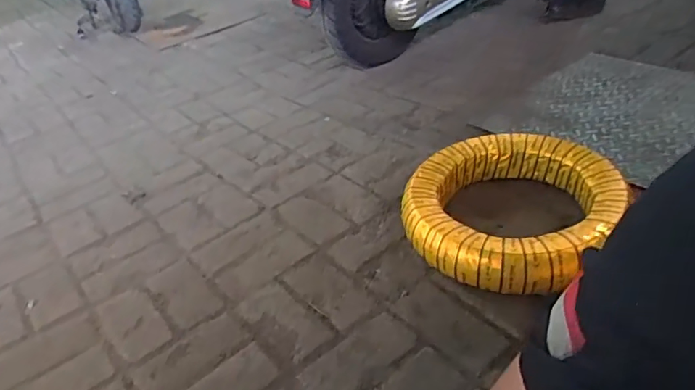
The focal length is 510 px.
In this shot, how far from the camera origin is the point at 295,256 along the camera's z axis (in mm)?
1084

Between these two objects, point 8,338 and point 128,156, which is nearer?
point 8,338

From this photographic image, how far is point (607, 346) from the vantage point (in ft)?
0.924

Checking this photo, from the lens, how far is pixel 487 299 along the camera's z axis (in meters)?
0.894

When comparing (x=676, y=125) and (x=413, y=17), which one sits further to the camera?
(x=413, y=17)

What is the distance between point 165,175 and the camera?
1425mm

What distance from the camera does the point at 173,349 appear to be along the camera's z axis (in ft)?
3.000

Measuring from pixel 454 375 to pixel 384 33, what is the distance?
1287 millimetres

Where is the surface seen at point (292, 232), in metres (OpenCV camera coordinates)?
(-0.122, 0.083, 1.136)

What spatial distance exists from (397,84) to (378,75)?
0.385ft

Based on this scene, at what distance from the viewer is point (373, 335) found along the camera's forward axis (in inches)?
34.60

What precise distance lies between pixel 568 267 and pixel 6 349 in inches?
40.39

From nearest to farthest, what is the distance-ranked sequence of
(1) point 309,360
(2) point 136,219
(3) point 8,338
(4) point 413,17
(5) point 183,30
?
(1) point 309,360, (3) point 8,338, (2) point 136,219, (4) point 413,17, (5) point 183,30

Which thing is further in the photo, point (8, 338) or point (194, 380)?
point (8, 338)

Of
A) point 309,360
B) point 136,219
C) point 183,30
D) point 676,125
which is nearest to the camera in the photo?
point 309,360

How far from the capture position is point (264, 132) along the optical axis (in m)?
1.589

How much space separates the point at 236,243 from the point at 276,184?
247mm

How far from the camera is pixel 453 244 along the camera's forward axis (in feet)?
2.945

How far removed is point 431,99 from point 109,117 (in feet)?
3.709

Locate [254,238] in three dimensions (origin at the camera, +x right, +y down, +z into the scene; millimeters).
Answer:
(-207, 98, 1134)

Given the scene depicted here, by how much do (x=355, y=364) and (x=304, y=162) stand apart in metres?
0.689

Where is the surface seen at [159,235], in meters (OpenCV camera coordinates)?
(-0.447, 0.096, 1.211)

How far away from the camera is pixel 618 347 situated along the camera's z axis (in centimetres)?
28.0
